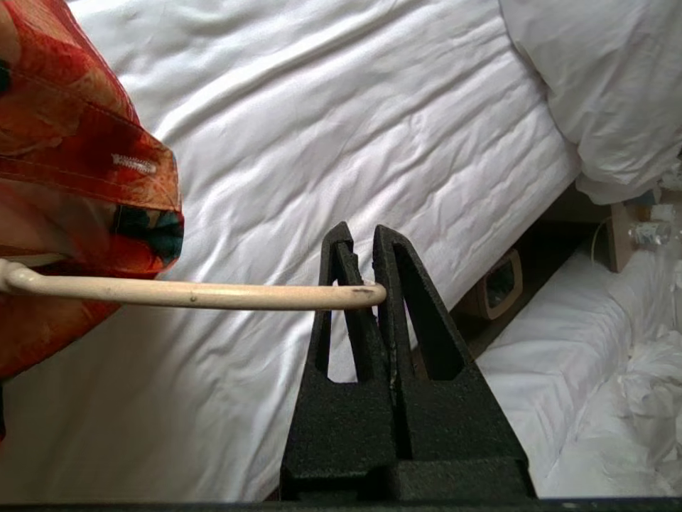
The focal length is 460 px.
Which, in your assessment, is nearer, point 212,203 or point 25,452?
point 25,452

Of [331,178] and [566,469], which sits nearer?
[331,178]

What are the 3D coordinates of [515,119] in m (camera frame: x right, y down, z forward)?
(0.312, -0.245, 0.834)

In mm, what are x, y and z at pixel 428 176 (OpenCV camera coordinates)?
(127, -118, 685)

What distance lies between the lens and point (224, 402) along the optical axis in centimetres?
48.9

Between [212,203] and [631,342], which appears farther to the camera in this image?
[631,342]

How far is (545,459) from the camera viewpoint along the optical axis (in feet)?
3.532

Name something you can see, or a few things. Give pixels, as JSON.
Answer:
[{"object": "cream hanger", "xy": [161, 289]}, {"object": "shirt", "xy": [18, 164]}]

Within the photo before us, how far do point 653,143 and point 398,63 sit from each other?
23.11 inches

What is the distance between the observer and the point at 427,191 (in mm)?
688

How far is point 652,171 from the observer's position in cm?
96.8

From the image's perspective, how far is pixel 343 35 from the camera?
56.1cm

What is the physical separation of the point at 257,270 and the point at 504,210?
0.517 metres

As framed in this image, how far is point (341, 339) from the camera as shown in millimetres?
588

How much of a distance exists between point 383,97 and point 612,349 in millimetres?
1089

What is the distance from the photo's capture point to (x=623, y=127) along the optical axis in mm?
857

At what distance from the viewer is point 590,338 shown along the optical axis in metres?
1.275

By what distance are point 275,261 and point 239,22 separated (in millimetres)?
251
